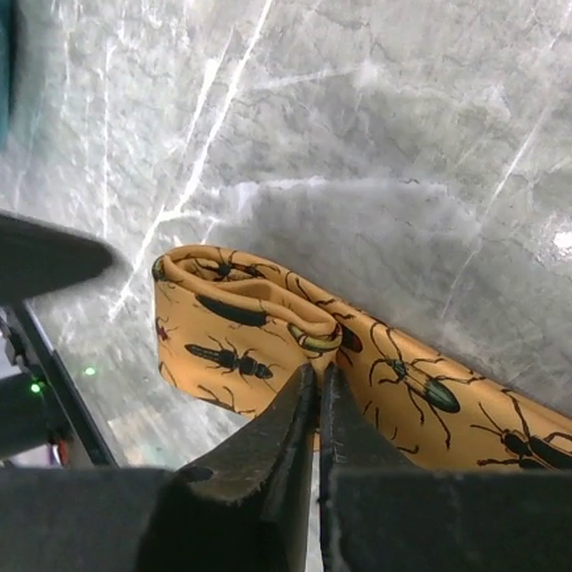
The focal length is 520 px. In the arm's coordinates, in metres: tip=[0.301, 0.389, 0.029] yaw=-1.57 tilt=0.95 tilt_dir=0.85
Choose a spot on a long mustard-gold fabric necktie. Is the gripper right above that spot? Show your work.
Long mustard-gold fabric necktie: pixel (239, 319)
Spot straight below the gripper: (354, 364)
Error right in the image ~ -0.022 m
Error up in the image ~ 0.015 m
Image right, in the arm's axes = (cos(yaw), sin(yaw)) = (cos(-1.57), sin(-1.57)) = (0.001, -1.000)
Image up, in the arm's axes = (-sin(yaw), cos(yaw)) = (1.000, 0.001)
Move = error right * image right + error up * image up = -0.022 * (0.001, -1.000) + 0.015 * (1.000, 0.001) = (0.015, 0.022) m
Target = tip + move = (0.301, 0.389) + (0.015, 0.022) = (0.316, 0.411) m
Length of the move = sqrt(0.015**2 + 0.022**2) = 0.027 m
Lined up (within 0.02 m)? 0.027 >= 0.02, so no
